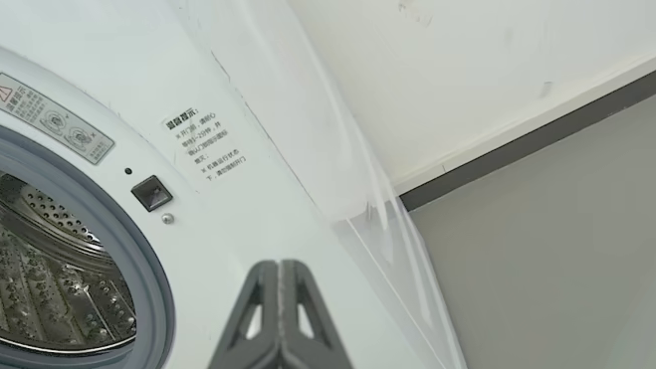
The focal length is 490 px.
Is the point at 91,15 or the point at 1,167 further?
the point at 1,167

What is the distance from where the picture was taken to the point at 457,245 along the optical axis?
2.920 ft

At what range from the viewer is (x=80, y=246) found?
31.96 inches

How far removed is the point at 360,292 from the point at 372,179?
0.341m

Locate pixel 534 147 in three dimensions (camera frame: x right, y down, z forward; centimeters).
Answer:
(38.2, -6.6, 98.0)

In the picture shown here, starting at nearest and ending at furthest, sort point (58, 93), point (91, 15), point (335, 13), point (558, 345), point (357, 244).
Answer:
point (91, 15), point (58, 93), point (357, 244), point (558, 345), point (335, 13)

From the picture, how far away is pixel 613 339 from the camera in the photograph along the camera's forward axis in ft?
1.998

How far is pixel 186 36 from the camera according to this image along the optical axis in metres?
0.277

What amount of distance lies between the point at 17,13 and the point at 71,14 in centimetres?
3.1

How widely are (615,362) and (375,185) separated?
35.7 cm

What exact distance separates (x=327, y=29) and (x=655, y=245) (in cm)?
59.1

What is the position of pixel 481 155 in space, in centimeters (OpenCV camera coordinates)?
(28.8, -5.2, 98.6)

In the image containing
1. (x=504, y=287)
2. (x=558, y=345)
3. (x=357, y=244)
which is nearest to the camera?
(x=357, y=244)

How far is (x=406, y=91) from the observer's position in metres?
0.935

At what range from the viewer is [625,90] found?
0.927 metres

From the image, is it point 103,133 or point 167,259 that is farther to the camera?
point 167,259

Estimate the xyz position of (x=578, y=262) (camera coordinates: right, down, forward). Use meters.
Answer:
(0.356, 0.112, 0.732)

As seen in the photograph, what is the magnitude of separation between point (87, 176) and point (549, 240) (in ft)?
2.271

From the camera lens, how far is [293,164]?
1.087ft

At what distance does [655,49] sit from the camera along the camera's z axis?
89.9 cm

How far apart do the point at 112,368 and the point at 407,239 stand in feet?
1.481

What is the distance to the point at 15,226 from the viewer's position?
75.7 cm

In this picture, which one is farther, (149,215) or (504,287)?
(504,287)
